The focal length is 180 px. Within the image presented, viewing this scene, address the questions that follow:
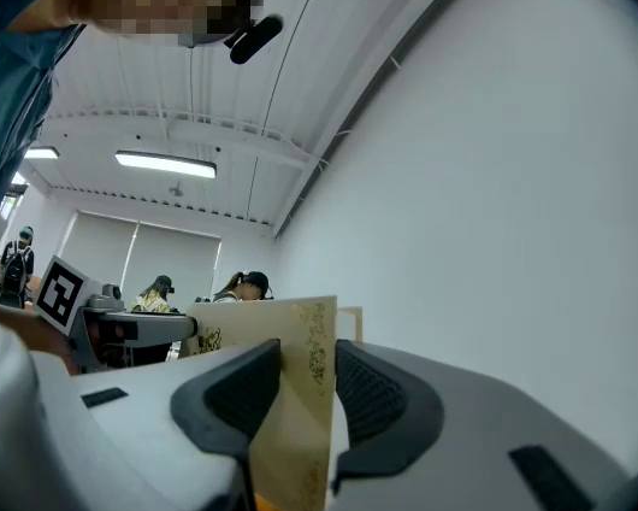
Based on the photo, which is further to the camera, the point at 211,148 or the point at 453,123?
the point at 211,148

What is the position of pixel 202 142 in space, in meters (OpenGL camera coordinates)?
(-1.106, 1.086, -1.380)

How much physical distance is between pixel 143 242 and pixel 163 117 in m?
2.53

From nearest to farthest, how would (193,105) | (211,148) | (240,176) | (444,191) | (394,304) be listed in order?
(444,191), (394,304), (193,105), (211,148), (240,176)

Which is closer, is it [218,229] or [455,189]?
[455,189]

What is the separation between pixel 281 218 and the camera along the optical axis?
2.79 meters

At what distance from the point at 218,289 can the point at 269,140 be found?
8.229 ft

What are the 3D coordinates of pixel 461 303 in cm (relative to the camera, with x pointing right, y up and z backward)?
(42.3, -14.1, -45.4)

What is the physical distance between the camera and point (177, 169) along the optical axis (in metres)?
1.44

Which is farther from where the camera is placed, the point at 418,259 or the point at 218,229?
the point at 218,229

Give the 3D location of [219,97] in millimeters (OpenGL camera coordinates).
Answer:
(-839, 1367, -1127)

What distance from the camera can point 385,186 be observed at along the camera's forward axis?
34.25 inches

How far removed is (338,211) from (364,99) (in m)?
0.98

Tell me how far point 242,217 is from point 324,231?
222.1 cm

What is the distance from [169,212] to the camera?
2680mm

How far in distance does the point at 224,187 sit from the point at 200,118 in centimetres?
110.1

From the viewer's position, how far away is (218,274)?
9.622 feet

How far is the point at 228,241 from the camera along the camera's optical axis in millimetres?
3115

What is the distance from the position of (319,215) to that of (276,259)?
190.6cm

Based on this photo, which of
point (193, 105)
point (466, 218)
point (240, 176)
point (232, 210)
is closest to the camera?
point (466, 218)

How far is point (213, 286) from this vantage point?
284.4 centimetres

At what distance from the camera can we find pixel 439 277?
0.54m

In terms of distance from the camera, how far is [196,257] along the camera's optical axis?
9.503 ft
